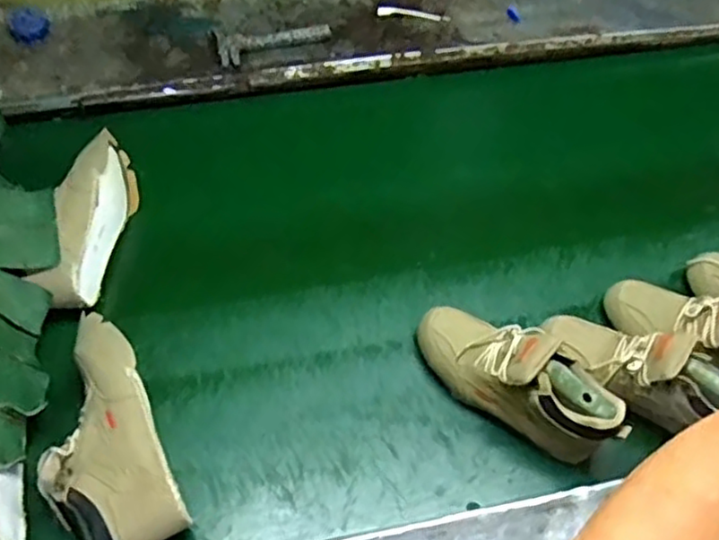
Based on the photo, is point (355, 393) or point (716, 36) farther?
point (716, 36)

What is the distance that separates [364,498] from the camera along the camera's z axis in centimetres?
85.2

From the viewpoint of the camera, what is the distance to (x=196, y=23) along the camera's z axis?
4.198ft

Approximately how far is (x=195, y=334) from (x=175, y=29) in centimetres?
64.7

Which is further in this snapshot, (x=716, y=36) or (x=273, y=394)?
(x=716, y=36)

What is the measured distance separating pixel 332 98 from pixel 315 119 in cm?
5.1

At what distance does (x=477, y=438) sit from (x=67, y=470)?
0.50 meters

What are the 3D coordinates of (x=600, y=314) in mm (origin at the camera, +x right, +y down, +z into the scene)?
(344, 63, 983)

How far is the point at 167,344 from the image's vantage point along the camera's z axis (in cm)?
93.4

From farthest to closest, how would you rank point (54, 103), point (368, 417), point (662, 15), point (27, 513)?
point (662, 15) > point (54, 103) > point (368, 417) > point (27, 513)

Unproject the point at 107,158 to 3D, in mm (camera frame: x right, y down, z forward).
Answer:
(-370, -164, 1008)

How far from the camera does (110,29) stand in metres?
1.22

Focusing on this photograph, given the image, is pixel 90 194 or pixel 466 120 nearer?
pixel 90 194

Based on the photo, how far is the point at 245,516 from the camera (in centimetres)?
82.6

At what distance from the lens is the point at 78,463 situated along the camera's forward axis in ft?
2.50

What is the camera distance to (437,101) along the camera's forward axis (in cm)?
122.3

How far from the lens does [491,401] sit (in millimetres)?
886

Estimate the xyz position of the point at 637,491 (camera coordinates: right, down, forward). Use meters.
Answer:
(0.148, 0.118, 0.366)

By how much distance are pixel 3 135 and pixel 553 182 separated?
944mm

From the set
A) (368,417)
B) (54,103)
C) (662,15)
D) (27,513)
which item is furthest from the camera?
(662,15)

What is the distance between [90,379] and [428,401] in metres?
0.43

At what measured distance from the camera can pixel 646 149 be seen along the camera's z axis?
3.803 ft

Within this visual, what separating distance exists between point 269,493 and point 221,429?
102 mm
